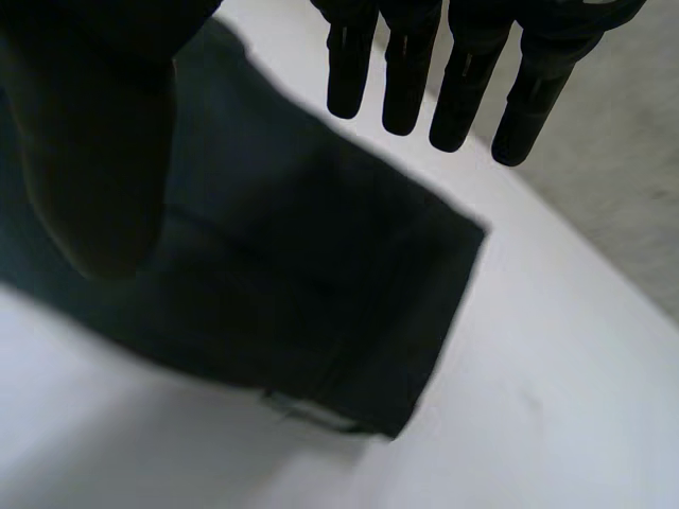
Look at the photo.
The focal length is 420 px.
> Estimate how far from the lens pixel (623, 40) is.
50.7 centimetres.
> What's the z-distance of pixel (70, 403) from the camera?
16.4 centimetres.
> Which one is farther, camera-wise: pixel (482, 194) or pixel (179, 408)?
Pixel (482, 194).
> between pixel (462, 203) and pixel (473, 454) which is further from camera
Pixel (462, 203).
